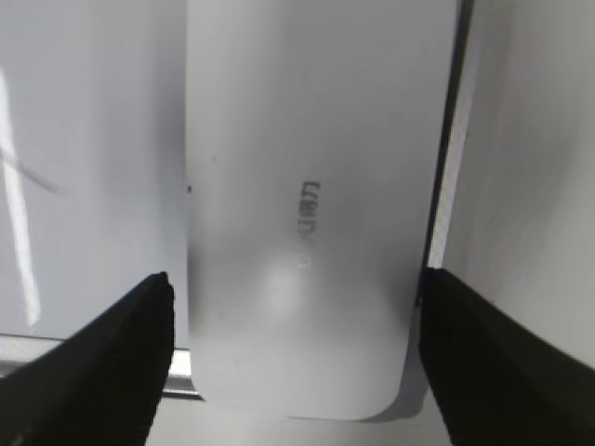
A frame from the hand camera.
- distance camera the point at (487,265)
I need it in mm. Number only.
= 165
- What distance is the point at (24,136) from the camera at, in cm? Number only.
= 15.5
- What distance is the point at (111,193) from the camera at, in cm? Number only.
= 16.0
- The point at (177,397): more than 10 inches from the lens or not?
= No.
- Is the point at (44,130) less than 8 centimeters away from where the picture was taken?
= No.
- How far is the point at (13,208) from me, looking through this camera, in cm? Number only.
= 16.3
